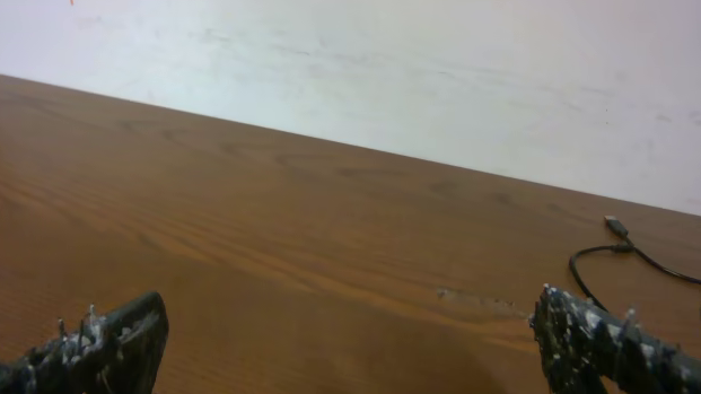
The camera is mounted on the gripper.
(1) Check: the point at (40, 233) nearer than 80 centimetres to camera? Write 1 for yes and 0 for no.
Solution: 1
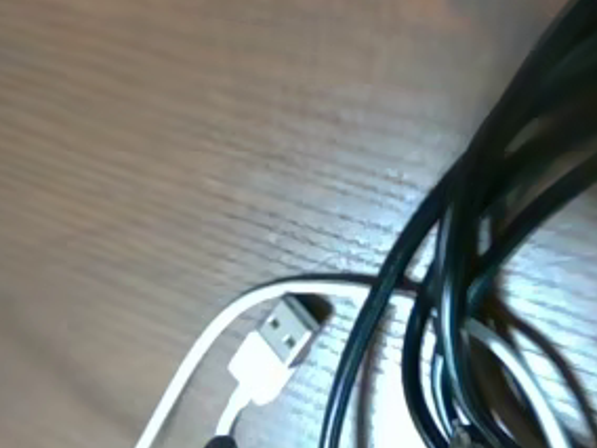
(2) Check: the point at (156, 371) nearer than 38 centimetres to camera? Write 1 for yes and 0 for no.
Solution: 1
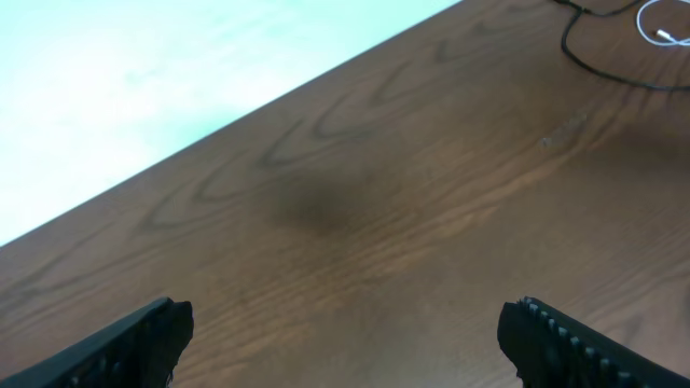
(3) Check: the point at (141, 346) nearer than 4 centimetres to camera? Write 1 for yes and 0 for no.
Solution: 0
